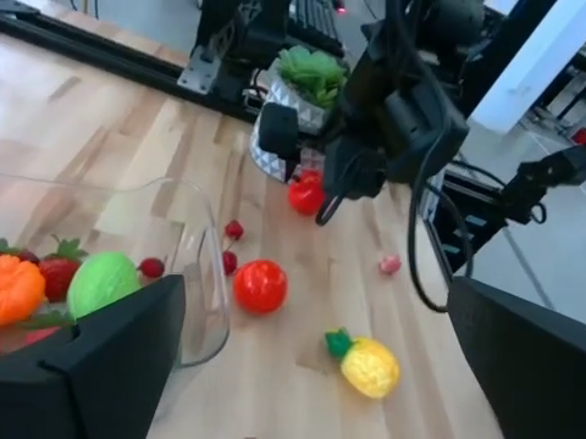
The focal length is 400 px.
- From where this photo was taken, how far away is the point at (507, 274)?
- 2.346 m
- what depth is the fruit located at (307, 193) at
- 0.518 m
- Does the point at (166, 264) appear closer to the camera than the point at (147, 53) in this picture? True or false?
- True
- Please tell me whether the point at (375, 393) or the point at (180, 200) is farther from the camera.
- The point at (180, 200)
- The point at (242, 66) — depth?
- 0.616 m
